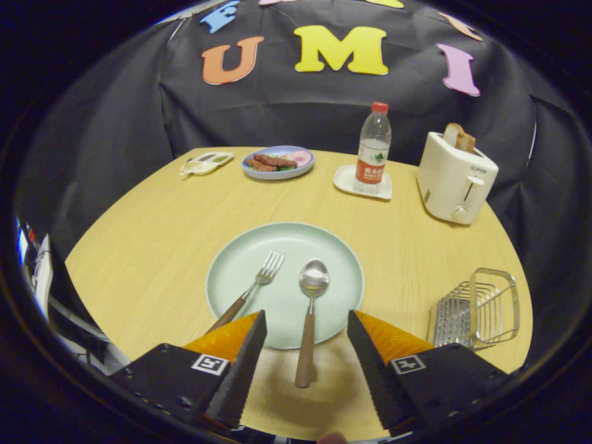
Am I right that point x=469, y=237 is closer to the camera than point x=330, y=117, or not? yes
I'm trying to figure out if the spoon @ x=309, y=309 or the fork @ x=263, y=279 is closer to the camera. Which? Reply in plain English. Looking at the spoon @ x=309, y=309 and the fork @ x=263, y=279, the camera sits closer to the spoon.
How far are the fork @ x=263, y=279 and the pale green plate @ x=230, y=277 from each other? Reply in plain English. The Euclidean distance from the fork @ x=263, y=279 to the pale green plate @ x=230, y=277 measures 4.9 cm.
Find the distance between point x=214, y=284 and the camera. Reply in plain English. Point x=214, y=284 is at a depth of 24.5 cm.
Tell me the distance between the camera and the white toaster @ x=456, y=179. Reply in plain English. The z-distance from the camera to the white toaster @ x=456, y=179 is 26.6 cm.
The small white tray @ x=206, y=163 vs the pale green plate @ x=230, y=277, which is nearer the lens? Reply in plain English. Between the small white tray @ x=206, y=163 and the pale green plate @ x=230, y=277, the lens is nearest to the pale green plate.
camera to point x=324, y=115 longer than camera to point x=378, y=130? yes
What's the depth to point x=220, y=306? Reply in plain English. Along the camera's viewing axis, point x=220, y=306 is 22.0 cm out.
